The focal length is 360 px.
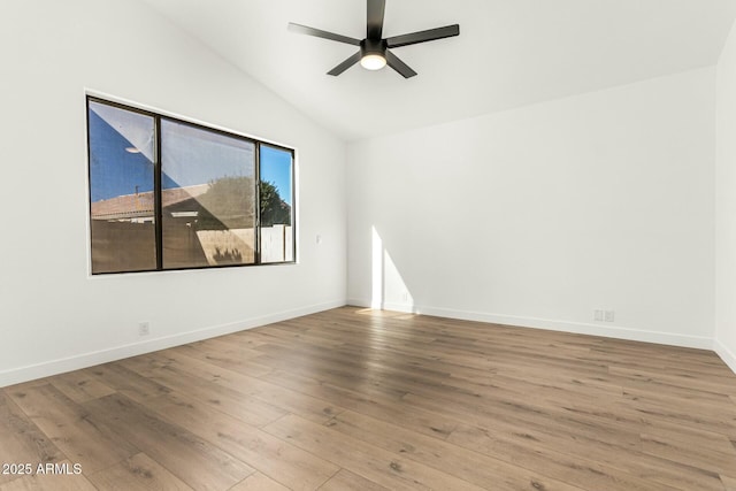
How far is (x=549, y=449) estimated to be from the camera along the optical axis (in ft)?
5.87

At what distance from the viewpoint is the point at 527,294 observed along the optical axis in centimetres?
435

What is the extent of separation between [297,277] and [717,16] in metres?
4.91

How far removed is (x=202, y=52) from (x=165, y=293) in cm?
261

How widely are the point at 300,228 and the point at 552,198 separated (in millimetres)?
3286

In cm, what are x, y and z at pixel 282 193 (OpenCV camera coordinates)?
(-120, -73, 504)

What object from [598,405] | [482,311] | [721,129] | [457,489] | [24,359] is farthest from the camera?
[482,311]

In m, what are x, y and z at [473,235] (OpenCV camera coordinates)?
(1.39, -0.14, 4.72)

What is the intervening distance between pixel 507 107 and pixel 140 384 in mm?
4656

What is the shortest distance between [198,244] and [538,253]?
3.93m

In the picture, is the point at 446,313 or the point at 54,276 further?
the point at 446,313

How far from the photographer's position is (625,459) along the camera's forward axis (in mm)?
1700

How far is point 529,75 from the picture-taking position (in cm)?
373

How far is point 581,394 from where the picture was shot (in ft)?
7.99

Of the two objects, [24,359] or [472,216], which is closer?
[24,359]

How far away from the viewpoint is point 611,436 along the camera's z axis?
1906 millimetres

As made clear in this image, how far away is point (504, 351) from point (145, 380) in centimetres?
308

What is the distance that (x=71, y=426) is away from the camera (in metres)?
2.05

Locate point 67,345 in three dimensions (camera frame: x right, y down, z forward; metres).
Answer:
(-2.45, 0.82, 2.92)

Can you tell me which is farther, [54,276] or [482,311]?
[482,311]

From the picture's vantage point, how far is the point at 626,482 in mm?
1536

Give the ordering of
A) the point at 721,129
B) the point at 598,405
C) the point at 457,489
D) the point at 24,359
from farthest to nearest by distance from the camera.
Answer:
the point at 721,129 > the point at 24,359 > the point at 598,405 > the point at 457,489

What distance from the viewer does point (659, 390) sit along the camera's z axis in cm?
252
